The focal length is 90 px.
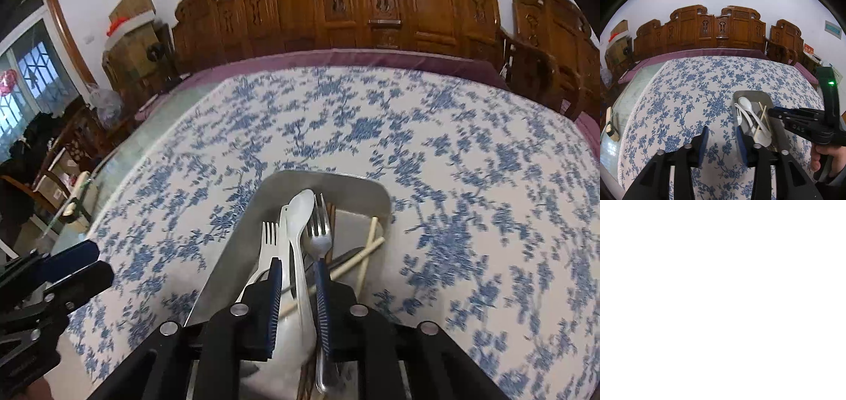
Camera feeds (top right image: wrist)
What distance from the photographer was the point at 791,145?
218 millimetres

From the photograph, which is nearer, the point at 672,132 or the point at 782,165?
the point at 782,165

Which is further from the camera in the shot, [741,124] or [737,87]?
[737,87]

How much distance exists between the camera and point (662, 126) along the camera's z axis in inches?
9.72

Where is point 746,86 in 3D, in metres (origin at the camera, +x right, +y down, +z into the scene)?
(0.097, -0.078, 0.385)

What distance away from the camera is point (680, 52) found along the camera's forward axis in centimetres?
97.1

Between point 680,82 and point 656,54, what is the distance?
3.959ft

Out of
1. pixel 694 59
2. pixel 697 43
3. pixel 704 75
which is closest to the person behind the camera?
pixel 704 75

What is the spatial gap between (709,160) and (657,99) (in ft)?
1.008

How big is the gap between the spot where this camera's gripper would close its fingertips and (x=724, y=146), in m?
0.120

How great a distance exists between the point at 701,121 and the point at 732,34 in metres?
1.199

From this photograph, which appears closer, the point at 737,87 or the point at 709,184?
the point at 709,184

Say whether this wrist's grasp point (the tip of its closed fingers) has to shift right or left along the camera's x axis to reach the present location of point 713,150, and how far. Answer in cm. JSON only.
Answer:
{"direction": "left", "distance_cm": 2.4}

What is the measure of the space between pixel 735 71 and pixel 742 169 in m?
0.428

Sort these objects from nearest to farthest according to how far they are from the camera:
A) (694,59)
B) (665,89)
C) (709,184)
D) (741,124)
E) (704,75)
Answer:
(709,184)
(741,124)
(665,89)
(704,75)
(694,59)

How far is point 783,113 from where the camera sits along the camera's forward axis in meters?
0.143

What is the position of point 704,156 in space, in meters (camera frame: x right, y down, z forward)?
(-0.045, 0.129, 0.206)

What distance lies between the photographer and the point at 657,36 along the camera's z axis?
846mm

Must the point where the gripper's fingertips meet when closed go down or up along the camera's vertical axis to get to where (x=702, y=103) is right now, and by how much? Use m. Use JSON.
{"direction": "up", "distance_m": 0.039}

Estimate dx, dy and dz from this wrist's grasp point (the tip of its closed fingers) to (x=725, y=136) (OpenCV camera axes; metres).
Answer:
(0.007, 0.051, 0.113)

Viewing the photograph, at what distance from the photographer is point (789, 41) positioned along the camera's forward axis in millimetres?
947

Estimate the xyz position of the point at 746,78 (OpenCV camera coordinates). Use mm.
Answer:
(108, -121, 422)

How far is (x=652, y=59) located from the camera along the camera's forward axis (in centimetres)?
92.8

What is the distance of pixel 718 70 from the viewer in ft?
1.505

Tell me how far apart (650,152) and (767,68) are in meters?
0.698

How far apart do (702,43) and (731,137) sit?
1208 millimetres

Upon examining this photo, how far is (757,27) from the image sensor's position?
895 mm
